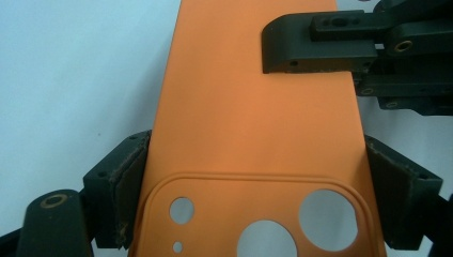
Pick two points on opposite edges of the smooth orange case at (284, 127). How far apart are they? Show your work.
Actual span ≈ 6.6 cm
Edges: (154, 127), (361, 127)
Apparent span = 361 - 154 = 207 px
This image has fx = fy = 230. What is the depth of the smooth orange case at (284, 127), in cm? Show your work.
Distance = focal length * actual span / apparent span = 230 * 6.6 / 207 = 7.3 cm
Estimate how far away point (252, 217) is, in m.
0.065
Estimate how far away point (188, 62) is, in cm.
8.2
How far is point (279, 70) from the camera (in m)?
0.079
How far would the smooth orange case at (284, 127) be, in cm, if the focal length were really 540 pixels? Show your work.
Distance = focal length * actual span / apparent span = 540 * 6.6 / 207 = 17.2 cm
